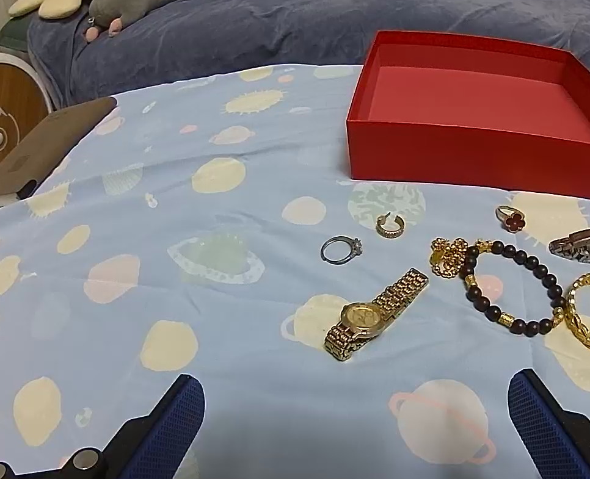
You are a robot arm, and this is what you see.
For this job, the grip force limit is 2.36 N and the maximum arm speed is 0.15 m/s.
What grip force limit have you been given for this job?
The grip force limit is 2.36 N.
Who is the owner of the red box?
I can't tell from the photo.
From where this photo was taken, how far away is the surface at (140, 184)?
Somewhere near 31.5 cm.
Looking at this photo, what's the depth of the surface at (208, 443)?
The depth is 15.6 cm.
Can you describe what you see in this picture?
Several pieces of jewelry and an open red box lie on a light blue cloth with a space-themed print, with gripper fingers at the bottom edge.
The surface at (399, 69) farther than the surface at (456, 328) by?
Close to 23.6 cm.
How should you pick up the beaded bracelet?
Gently, without pulling on the beads
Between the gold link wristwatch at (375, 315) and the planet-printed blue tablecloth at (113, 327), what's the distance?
Best guess: 15.8 cm.
